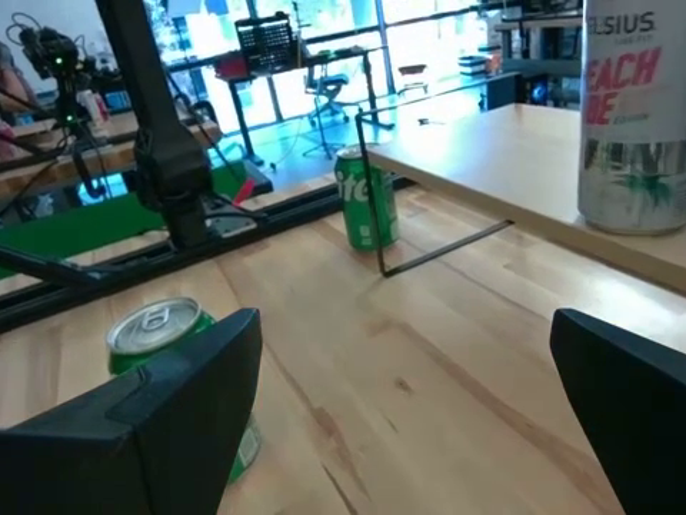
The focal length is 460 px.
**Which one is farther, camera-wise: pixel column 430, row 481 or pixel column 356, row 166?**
Pixel column 356, row 166

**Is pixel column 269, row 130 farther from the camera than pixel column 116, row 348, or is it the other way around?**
Pixel column 269, row 130

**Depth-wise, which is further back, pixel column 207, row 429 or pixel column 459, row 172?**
Pixel column 459, row 172

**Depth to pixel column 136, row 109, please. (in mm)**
544 mm

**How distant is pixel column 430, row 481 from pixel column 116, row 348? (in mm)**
204 mm

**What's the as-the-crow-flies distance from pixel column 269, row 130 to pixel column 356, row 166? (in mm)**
3933 mm

